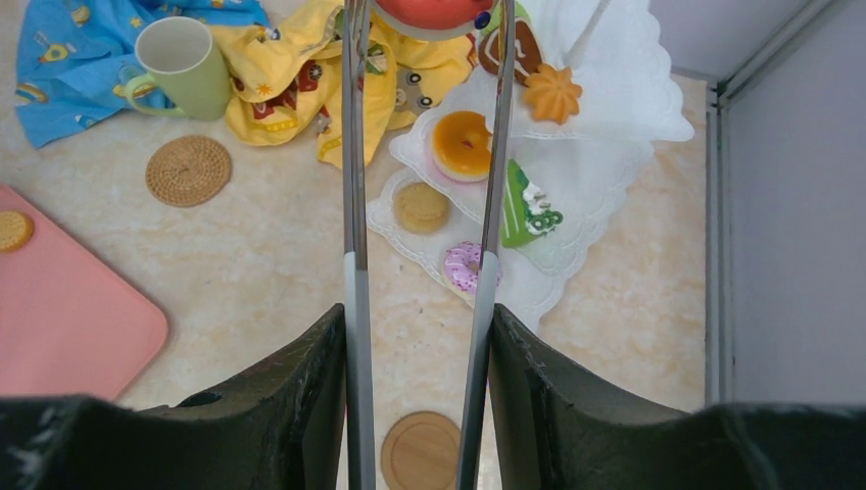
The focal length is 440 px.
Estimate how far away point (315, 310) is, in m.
0.502
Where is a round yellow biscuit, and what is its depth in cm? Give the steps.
Pixel: (16, 224)
Edge pixels: (16, 211), (16, 249)
Size in pixels = 249 - 211 = 38 px
True size ≈ 4.4 cm
Distance from the camera = focal length · true size / size in pixels = 440 · 4.4 / 38 = 50.9 cm
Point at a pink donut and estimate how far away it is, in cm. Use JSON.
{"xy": [461, 264], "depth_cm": 48.6}
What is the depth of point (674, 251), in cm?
56.6
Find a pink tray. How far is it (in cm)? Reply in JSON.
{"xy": [82, 327], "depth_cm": 47.2}
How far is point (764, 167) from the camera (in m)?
0.581
